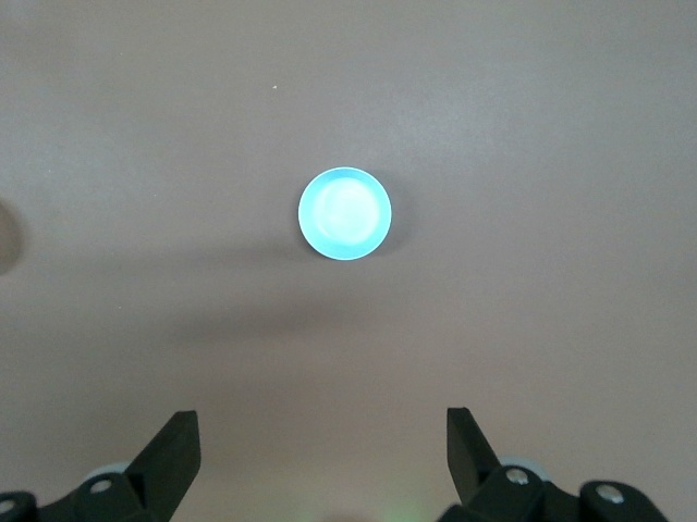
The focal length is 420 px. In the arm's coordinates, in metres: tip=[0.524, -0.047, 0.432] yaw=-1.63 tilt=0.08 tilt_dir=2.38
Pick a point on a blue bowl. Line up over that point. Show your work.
Blue bowl: at (344, 211)
Going straight down, the gripper lands at: (356, 251)
Offset right in the image ~ -0.017 m
Offset up in the image ~ 0.053 m
Image right, in the arm's axes = (cos(yaw), sin(yaw)) = (cos(-1.63), sin(-1.63)) = (-0.059, -0.998)
Image up, in the arm's axes = (-sin(yaw), cos(yaw)) = (0.998, -0.059)
Move = offset right * image right + offset up * image up = -0.017 * (-0.059, -0.998) + 0.053 * (0.998, -0.059) = (0.054, 0.014) m
New position = tip + move = (0.524, -0.047) + (0.054, 0.014) = (0.578, -0.033) m
Distance to move = sqrt(0.054**2 + 0.014**2) = 0.056 m
Lined up to begin with (within 0.02 m)? 0.056 >= 0.02, so no
